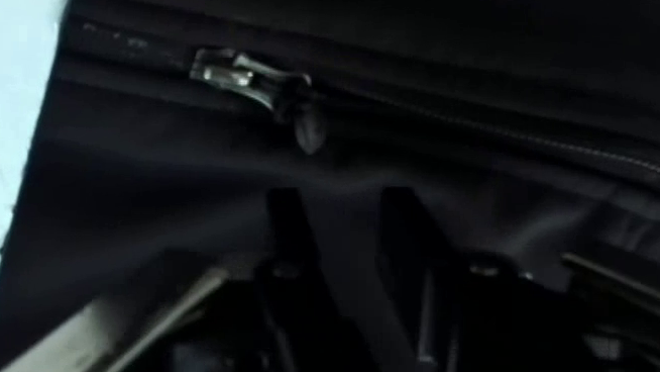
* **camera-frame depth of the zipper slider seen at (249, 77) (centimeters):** 16.9
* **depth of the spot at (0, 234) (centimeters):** 17.0
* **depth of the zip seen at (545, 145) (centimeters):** 19.0
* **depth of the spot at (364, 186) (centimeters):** 19.0
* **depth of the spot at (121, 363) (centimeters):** 9.8
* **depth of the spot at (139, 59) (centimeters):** 16.2
